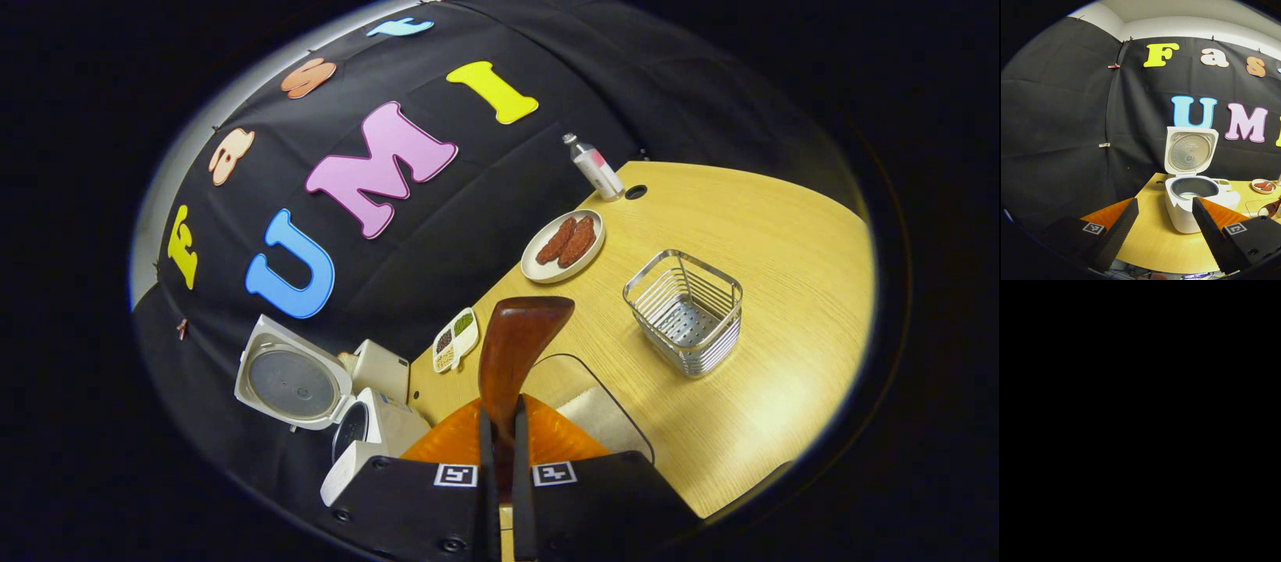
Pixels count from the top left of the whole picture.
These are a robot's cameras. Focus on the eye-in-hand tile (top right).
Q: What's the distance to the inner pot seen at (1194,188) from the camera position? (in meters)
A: about 0.521 m
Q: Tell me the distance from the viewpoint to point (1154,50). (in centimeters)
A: about 81.4 cm
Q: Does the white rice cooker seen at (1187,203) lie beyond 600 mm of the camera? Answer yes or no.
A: no
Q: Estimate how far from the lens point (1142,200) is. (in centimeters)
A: about 56.4 cm
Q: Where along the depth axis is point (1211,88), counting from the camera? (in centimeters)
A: about 73.1 cm
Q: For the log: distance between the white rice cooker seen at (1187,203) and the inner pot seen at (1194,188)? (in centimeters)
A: about 24.5 cm
